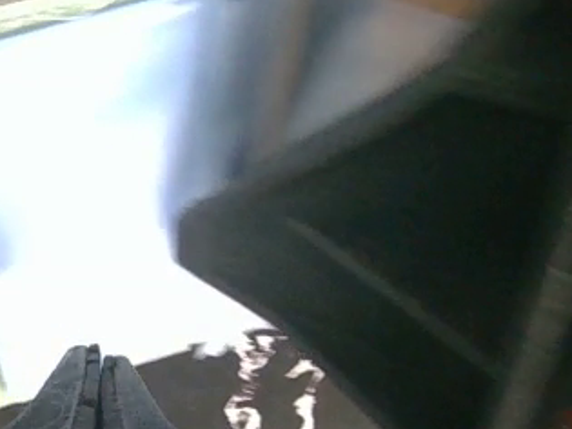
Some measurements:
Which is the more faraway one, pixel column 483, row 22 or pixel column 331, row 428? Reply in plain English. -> It's pixel column 331, row 428.
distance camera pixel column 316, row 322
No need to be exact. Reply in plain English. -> Roughly 6 inches from the viewpoint.
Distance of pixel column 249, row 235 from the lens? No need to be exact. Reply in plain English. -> 6 inches or so.
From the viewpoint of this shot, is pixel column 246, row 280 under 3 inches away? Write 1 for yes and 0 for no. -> 0
